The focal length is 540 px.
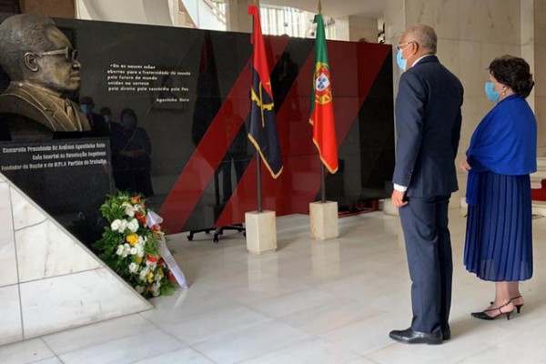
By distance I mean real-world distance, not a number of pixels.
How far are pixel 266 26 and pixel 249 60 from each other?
10014mm

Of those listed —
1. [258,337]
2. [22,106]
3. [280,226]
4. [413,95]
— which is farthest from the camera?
[280,226]

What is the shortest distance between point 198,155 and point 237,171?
54 centimetres

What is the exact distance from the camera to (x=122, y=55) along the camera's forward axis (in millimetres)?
5168

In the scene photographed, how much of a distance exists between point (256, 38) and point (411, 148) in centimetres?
311

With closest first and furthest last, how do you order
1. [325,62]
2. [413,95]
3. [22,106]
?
[413,95] → [22,106] → [325,62]

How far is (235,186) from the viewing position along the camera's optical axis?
6.07 m

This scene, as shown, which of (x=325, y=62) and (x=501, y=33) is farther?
(x=501, y=33)

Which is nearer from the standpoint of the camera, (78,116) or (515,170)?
(515,170)

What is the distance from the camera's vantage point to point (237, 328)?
326 centimetres

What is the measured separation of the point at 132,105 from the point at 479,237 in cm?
349

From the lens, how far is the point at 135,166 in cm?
534

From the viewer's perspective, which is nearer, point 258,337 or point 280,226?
point 258,337

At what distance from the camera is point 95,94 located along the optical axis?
5.04 meters

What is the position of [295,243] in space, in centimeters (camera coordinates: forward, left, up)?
(569, -23, -64)

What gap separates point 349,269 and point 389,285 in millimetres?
546

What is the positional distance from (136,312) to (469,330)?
2.08m

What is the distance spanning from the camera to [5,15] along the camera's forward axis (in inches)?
175

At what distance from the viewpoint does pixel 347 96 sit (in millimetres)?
6977

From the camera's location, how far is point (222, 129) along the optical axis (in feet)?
19.3

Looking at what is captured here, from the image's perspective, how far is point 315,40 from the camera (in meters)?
6.26

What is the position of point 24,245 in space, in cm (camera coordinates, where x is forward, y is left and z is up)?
(319, 146, -37)

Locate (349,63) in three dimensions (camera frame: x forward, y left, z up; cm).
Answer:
(696, -99, 152)
